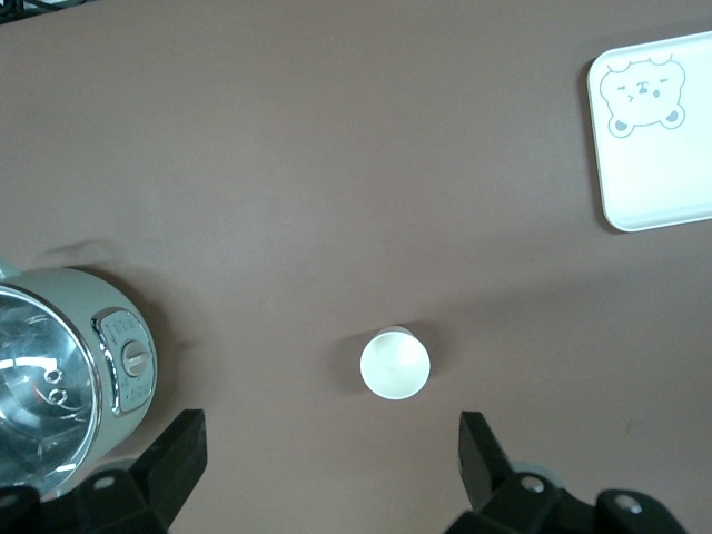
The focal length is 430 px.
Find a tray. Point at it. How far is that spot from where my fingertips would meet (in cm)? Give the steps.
Where the fingertips would meet: at (332, 434), depth ≈ 16.4 cm
Tray: at (649, 89), depth ≈ 52.6 cm
Ahead = object depth - fingertip depth = 52.6 - 16.4 = 36.2 cm
Right of the fingertips ≈ 36.7 cm
Down from the fingertips ≈ -28.7 cm
Distance = √(ahead² + right² + down²) = √(36.2² + 36.7² + (-28.7)²) = 59.0 cm
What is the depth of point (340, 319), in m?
0.560
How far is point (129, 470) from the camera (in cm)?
11.5
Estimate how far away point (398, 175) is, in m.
0.544
